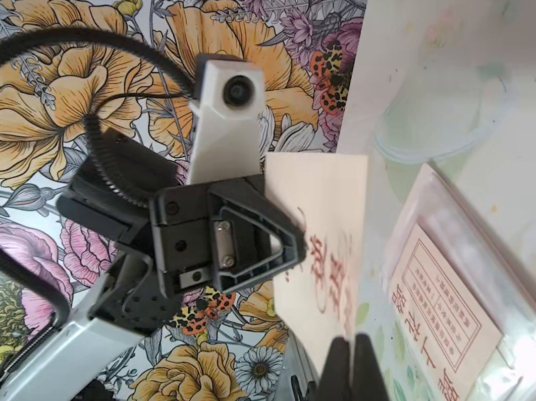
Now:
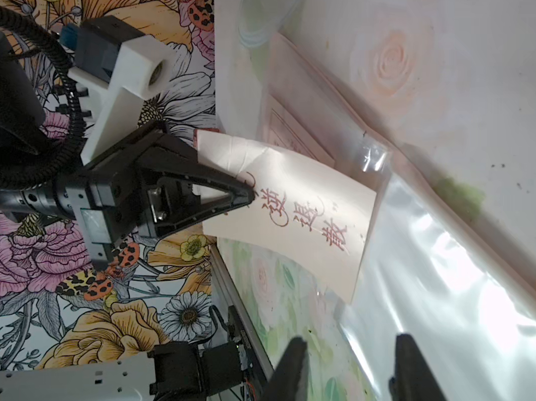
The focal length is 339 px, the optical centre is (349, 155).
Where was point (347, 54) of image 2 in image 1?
[522, 231]
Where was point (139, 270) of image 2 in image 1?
[230, 316]
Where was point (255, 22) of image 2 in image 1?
[397, 139]
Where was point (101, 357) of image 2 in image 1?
[181, 390]
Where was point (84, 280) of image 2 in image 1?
[186, 316]
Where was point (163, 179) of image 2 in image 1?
moved
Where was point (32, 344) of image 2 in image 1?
[133, 363]
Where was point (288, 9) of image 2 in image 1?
[446, 152]
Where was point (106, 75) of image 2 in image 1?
moved
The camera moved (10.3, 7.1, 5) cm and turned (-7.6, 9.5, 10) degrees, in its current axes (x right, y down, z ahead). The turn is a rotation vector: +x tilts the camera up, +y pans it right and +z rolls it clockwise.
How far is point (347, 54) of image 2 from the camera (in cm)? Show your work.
Same point in image 1: (522, 231)
Lens distortion: small, but non-square pixels can throw off triangulation
Estimated depth: about 26.2 cm
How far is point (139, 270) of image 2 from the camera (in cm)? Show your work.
Same point in image 1: (230, 316)
Lens distortion: small, but non-square pixels can throw off triangulation
Estimated depth: about 73.1 cm
